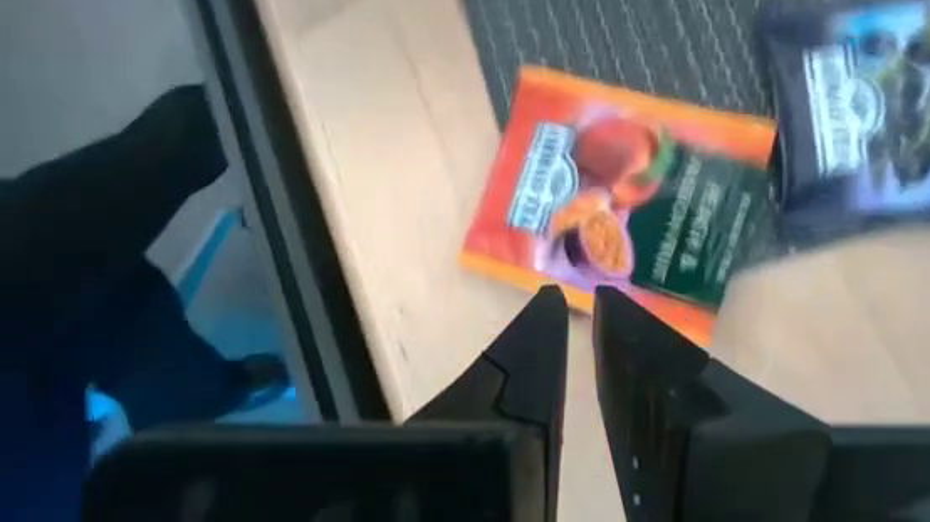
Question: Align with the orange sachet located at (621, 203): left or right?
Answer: right

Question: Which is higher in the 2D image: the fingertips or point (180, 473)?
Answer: the fingertips

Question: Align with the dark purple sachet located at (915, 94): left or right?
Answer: right

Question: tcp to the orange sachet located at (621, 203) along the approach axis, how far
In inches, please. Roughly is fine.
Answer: 2 inches

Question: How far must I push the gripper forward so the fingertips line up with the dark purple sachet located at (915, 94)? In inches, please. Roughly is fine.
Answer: 2 inches

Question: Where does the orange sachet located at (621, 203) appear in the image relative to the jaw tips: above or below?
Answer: above

